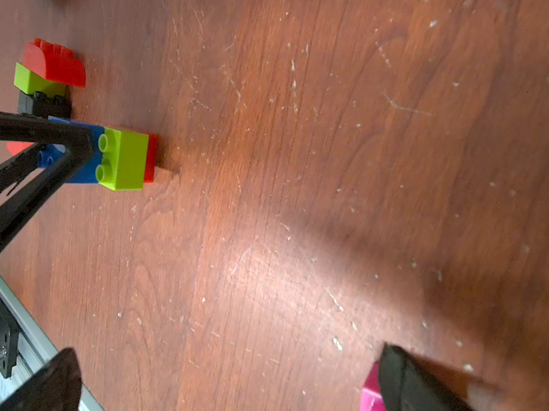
- Which side of the small red lego brick at pixel (x=49, y=59) is its near side to the gripper, left or right, as the camera sees it?
- right
- Where, left or right, would the small red lego brick at pixel (x=49, y=59) be in a left-right mirrored copy of the picture?
- right
